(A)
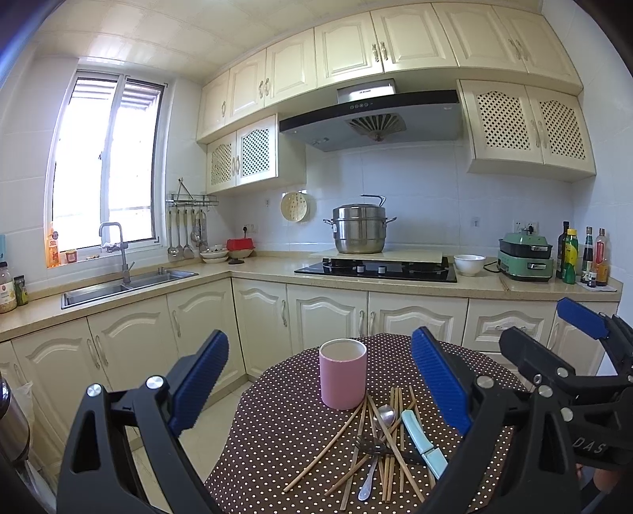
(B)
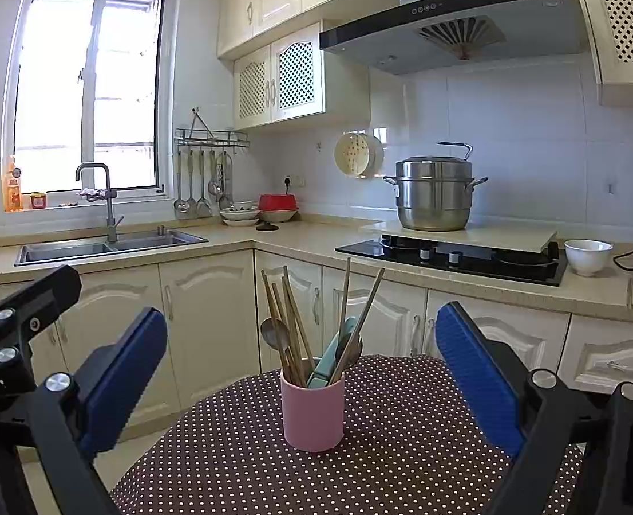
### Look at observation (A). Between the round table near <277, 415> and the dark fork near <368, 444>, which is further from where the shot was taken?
round table

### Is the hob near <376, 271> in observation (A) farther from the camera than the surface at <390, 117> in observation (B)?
No.

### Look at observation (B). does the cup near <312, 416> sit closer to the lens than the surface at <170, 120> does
Yes.

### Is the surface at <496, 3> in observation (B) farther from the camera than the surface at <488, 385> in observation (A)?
Yes.

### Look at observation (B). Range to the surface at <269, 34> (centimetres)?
145

